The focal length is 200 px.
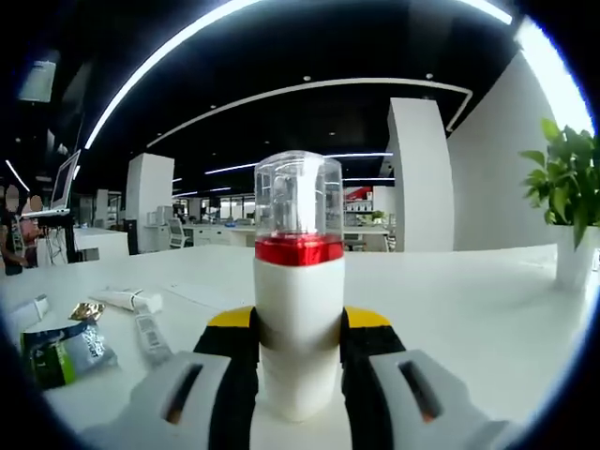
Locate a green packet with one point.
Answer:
[61,352]

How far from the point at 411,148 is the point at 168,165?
506.9 cm

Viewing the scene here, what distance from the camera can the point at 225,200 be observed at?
4.792 meters

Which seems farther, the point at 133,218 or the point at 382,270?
the point at 133,218

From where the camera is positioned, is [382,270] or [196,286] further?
[382,270]

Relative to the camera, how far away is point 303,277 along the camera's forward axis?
87mm

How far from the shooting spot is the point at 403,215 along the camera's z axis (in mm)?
2104

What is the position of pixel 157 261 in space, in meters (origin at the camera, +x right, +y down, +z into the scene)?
(-0.500, 0.132, 0.558)

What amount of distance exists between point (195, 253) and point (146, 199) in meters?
4.228

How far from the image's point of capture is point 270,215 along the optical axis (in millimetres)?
93

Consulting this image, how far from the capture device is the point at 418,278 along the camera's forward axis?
1.329ft

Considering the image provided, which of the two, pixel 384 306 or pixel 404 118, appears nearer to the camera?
pixel 384 306

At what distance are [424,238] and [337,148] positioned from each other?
288.0 centimetres

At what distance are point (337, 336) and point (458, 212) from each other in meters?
2.928

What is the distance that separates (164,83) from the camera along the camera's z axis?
1.779 metres

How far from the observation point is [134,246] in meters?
3.378

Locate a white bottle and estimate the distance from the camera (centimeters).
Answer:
(298, 281), 8.7 centimeters

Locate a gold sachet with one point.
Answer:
[86,311]

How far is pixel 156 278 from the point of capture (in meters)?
0.375

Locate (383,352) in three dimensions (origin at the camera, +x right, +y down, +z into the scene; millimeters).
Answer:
(37, 56, 66)

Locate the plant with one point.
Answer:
[567,187]
